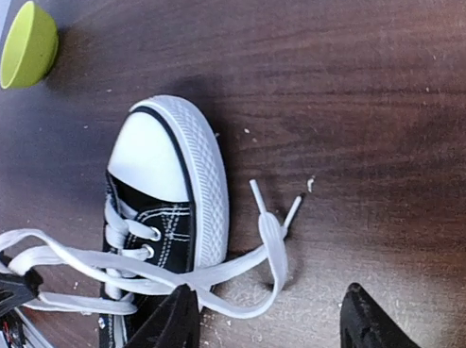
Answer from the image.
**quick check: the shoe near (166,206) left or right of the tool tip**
left

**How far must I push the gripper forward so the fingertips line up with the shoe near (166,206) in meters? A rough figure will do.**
approx. 0.07 m

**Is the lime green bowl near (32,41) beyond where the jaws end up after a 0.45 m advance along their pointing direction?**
no

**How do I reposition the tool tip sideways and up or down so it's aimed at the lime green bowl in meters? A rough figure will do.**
left: 0.26 m, then up: 0.06 m

